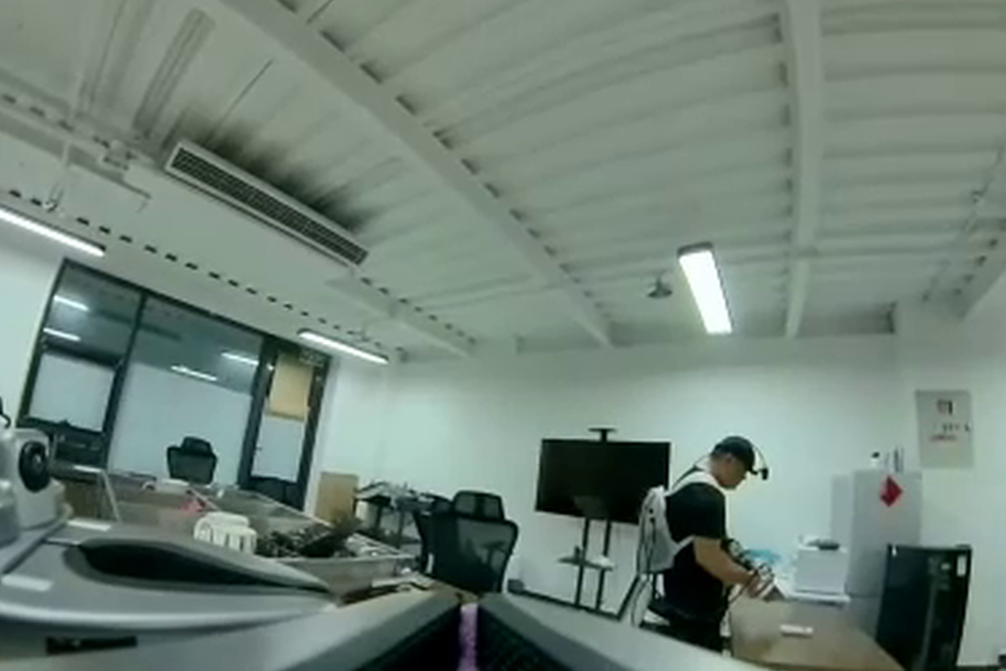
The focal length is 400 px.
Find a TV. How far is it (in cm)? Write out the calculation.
Pixel: (597, 478)
Edges: (599, 518), (606, 437)
Size in the image = sqrt((606 - 599)**2 + (518 - 437)**2) = 81 px
Actual size ~ 74.4 cm
Depth = focal length * actual size / size in the image = 400 * 74.4 / 81 = 367.4 cm
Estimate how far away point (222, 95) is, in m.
1.657
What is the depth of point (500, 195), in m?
2.354
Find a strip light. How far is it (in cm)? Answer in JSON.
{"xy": [705, 284], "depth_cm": 221.1}
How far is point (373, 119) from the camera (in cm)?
163.4
